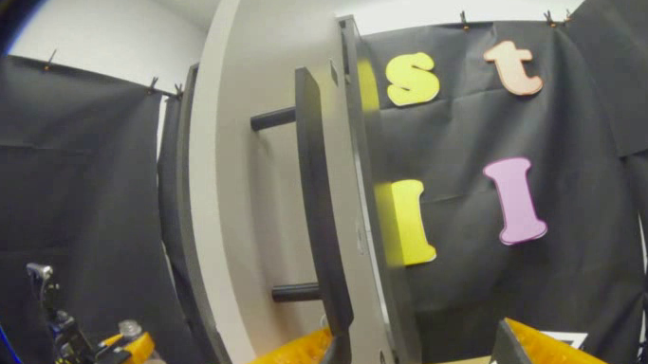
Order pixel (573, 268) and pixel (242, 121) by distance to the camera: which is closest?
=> Pixel (242, 121).
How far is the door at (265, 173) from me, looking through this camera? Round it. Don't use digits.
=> Seventeen centimetres.
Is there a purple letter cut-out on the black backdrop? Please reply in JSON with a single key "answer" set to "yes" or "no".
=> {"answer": "yes"}
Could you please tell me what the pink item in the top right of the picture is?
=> It is a cut-out letter "t".
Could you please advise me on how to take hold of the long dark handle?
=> Close the gripper around the long bar between its two mounting posts, then pull gently.
